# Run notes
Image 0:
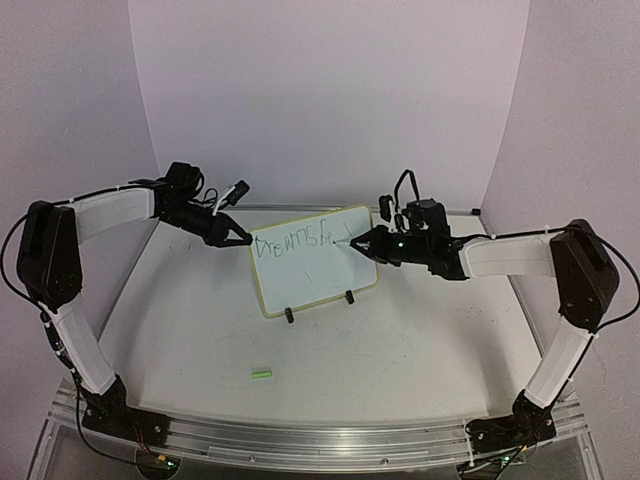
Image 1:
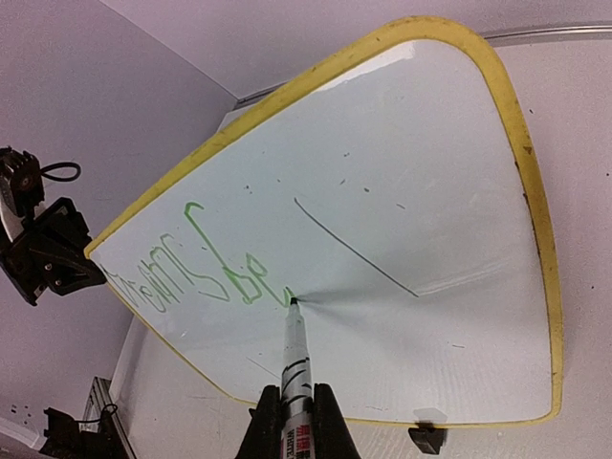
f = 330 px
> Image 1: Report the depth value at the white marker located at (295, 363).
About 10.1 cm
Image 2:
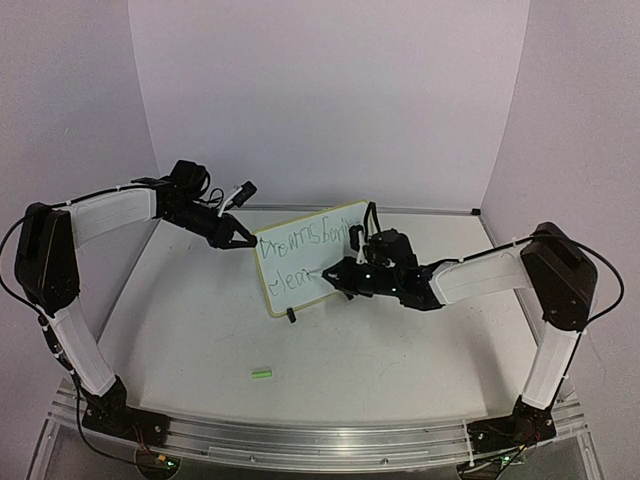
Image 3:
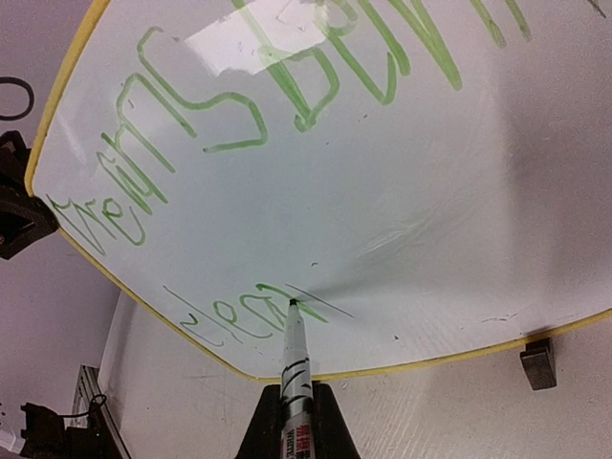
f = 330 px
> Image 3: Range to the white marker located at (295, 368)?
About 10.3 cm
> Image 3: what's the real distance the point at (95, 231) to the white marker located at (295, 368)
About 12.8 cm
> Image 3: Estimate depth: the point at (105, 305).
About 56.1 cm
